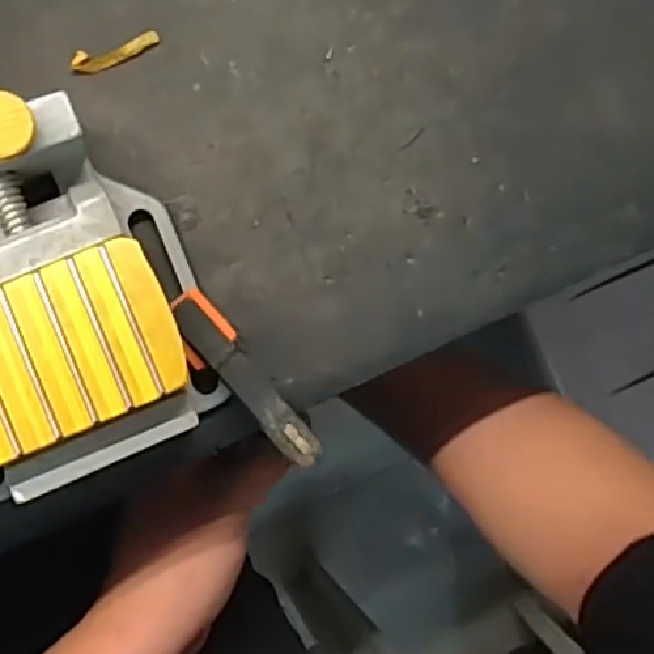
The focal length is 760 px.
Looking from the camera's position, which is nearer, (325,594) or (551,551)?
(551,551)

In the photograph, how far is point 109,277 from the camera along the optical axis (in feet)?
0.82

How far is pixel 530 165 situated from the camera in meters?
0.35

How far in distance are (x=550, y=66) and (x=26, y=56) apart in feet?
0.77

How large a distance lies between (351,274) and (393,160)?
55 millimetres

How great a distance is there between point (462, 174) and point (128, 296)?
0.17m

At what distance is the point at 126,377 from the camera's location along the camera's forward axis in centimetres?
25.2

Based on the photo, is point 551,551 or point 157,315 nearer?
point 157,315

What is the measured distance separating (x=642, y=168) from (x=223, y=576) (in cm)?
27.8

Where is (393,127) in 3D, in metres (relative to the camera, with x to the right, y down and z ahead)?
(0.028, -0.090, 0.340)

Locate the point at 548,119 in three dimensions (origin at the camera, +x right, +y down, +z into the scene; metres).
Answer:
(0.098, -0.095, 0.352)

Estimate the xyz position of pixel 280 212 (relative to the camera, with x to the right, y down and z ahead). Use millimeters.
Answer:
(-22, -51, 328)

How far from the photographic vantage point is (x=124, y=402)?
0.826 feet

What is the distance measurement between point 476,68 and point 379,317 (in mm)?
123

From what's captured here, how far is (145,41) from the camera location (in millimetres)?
313

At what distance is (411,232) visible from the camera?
0.34 m

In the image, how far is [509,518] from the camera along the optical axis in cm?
44.8

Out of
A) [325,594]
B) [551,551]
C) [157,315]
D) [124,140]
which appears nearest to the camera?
[157,315]

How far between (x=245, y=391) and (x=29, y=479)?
0.278ft

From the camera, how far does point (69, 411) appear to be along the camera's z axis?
0.811 ft

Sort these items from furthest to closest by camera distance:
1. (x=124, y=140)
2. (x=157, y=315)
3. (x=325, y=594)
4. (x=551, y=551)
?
(x=325, y=594), (x=551, y=551), (x=124, y=140), (x=157, y=315)

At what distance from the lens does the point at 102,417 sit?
250mm
